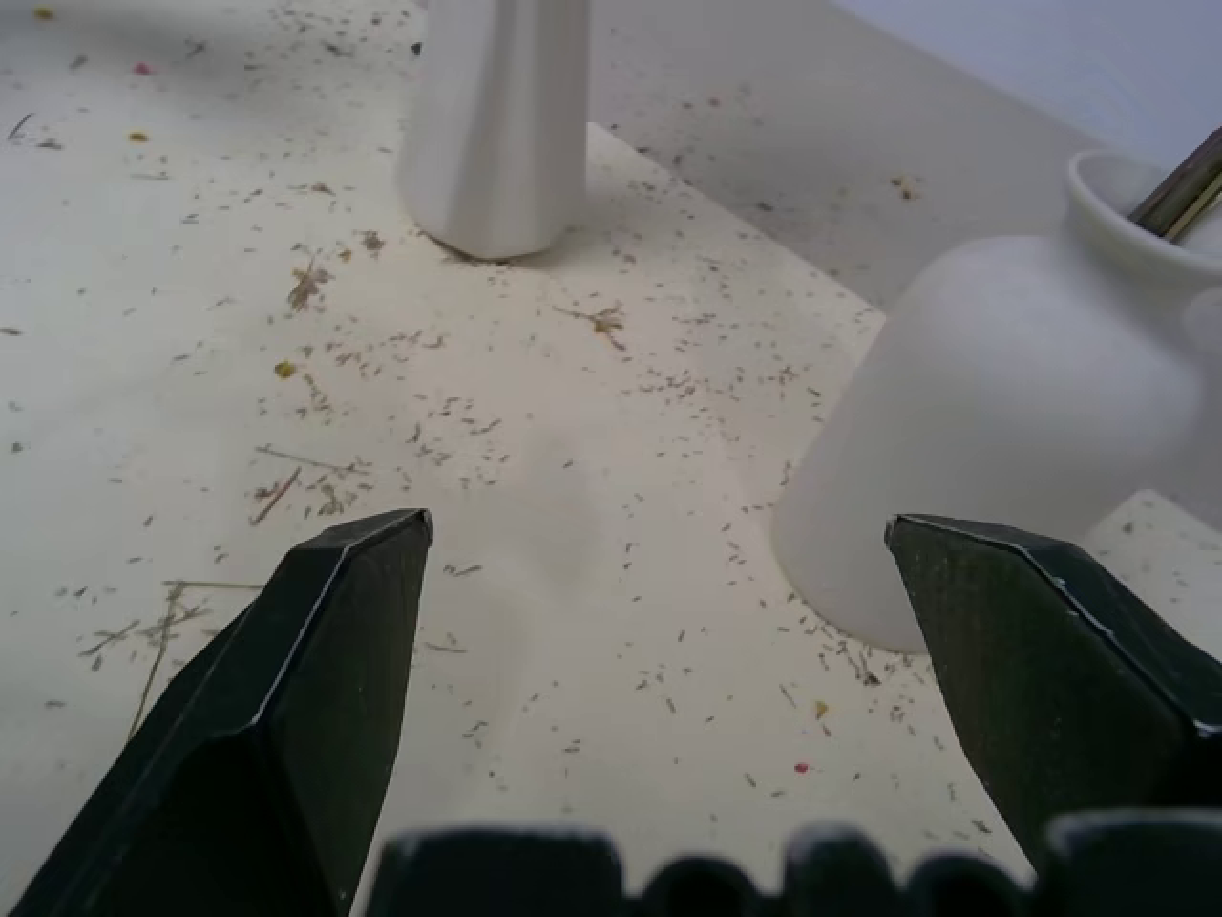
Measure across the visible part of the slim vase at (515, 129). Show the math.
Actual span ≈ 6.8 cm
Edges: (409, 125), (584, 132)
Span in pixels = √((584 - 409)² + (132 - 125)²) = 175 px
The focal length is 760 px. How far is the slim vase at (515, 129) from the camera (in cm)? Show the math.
Distance from the camera = focal length · actual span / span in pixels = 760 · 6.8 / 175 = 29.5 cm
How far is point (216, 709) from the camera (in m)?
0.059
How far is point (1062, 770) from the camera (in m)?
0.071
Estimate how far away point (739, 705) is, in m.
0.213
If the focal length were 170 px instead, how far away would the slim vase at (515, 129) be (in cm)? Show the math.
Distance from the camera = focal length · actual span / span in pixels = 170 · 6.8 / 175 = 6.6 cm
